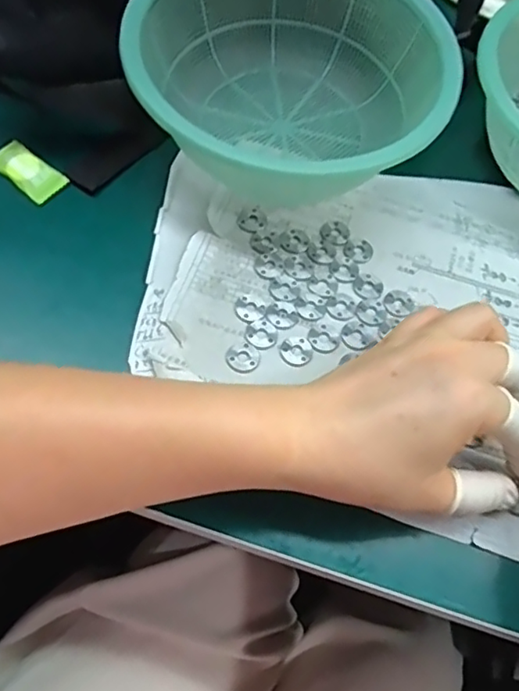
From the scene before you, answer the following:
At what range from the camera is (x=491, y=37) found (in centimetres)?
36.5

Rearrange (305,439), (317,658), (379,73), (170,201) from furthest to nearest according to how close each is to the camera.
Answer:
(317,658) > (379,73) > (170,201) > (305,439)

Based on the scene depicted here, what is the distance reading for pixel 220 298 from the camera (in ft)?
1.068

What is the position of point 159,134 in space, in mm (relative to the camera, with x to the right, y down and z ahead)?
(-63, -133, 373)

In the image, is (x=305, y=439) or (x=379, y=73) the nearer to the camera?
(x=305, y=439)

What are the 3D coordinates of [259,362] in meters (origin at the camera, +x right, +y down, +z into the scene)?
(0.000, 0.009, 0.307)

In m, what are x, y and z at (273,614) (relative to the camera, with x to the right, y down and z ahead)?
(0.011, 0.211, 0.445)

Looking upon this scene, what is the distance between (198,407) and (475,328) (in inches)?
5.12

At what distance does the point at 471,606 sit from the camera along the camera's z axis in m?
0.266

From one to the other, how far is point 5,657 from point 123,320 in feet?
1.103

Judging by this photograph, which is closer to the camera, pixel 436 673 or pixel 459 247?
pixel 459 247

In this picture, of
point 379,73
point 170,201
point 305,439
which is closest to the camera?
point 305,439

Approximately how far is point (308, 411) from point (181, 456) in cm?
5.5

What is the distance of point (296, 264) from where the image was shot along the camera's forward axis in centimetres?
34.0

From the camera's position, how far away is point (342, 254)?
347 mm

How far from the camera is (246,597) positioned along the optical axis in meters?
0.432

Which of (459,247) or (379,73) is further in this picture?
(379,73)

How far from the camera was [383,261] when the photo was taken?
1.134ft

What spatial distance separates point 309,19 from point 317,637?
0.484m

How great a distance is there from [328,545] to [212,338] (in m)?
0.122

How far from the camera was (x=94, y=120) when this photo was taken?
0.369m

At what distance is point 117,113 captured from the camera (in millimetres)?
368

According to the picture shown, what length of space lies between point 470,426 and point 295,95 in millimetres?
272
